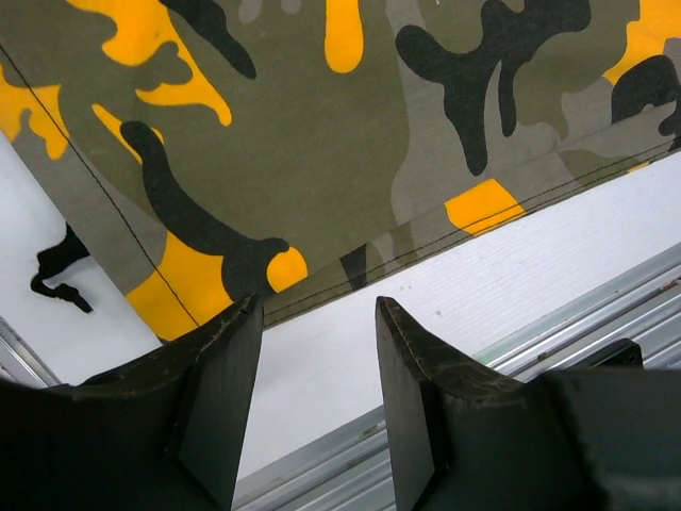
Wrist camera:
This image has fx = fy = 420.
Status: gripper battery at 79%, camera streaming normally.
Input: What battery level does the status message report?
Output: 79%
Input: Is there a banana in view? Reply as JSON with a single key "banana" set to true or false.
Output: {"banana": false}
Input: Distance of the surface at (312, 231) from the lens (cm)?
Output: 23.2
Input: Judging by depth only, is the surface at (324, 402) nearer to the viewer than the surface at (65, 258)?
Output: No
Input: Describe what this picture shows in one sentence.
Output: Two dark gripper fingers point towards a camouflage-patterned piece of fabric in green, grey, black and yellow-orange, lying on a white surface with metal rails beside it.
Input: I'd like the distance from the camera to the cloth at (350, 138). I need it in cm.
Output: 21.8
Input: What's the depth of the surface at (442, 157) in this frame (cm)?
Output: 23.4
